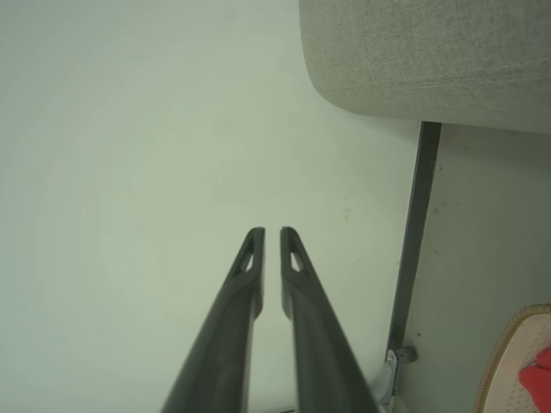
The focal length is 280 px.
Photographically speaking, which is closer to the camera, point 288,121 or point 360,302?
point 288,121

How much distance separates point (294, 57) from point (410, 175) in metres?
0.358

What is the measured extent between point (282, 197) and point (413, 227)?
1.126 ft

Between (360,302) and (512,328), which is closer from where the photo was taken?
(512,328)

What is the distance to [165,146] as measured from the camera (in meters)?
0.531

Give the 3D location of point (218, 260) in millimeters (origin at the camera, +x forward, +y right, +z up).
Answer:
(633, -128, -121)

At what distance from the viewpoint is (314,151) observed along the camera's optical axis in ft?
1.899

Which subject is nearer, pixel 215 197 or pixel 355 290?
pixel 215 197

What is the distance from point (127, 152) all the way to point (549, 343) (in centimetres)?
71.9

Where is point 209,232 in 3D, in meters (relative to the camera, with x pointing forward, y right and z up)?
(0.606, -0.143, -0.056)

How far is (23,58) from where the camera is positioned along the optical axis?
450mm

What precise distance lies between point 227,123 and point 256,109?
0.059 metres

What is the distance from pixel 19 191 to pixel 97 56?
289mm

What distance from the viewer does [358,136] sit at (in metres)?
0.583

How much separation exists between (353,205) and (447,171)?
21.2 centimetres

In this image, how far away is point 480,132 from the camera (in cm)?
50.8

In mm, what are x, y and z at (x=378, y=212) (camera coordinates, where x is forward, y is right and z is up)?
(656, 244, -14)

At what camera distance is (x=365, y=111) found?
14.67 inches

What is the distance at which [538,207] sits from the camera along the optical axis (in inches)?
16.28

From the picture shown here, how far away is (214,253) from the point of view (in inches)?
24.62

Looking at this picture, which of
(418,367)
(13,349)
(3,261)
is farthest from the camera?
(418,367)

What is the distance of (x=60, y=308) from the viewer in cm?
61.1

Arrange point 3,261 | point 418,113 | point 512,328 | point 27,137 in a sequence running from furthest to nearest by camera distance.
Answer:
1. point 3,261
2. point 27,137
3. point 512,328
4. point 418,113
